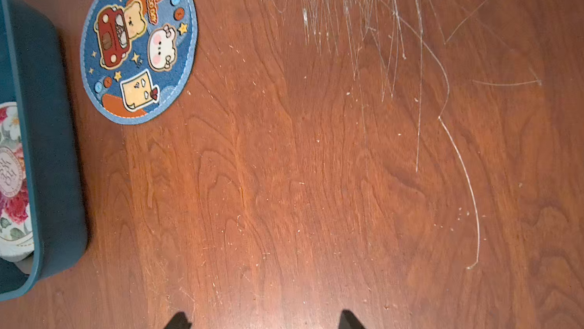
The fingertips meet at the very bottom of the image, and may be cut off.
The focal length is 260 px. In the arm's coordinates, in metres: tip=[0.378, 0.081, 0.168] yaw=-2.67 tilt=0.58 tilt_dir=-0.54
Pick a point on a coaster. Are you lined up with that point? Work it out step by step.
Coaster: pixel (138, 41)
Where the gripper would land: (323, 240)
Gap right in the picture ≈ -0.216 m
Gap up in the picture ≈ 0.206 m
Picture right, in the arm's axes = (cos(yaw), sin(yaw)) = (cos(-2.67), sin(-2.67)) = (-0.891, -0.454)
Picture up, in the arm's axes = (-sin(yaw), cos(yaw)) = (0.454, -0.891)
Move = gap right × picture right + gap up × picture up = -0.216 × (-0.891, -0.454) + 0.206 × (0.454, -0.891) = (0.286, -0.085) m
New position = tip + move = (0.378, 0.081) + (0.286, -0.085) = (0.664, -0.004) m
Length of the move = √(0.286² + (-0.085)²) = 0.298 m
Lined up (within 0.02 m)? 0.298 ≥ 0.02, so no
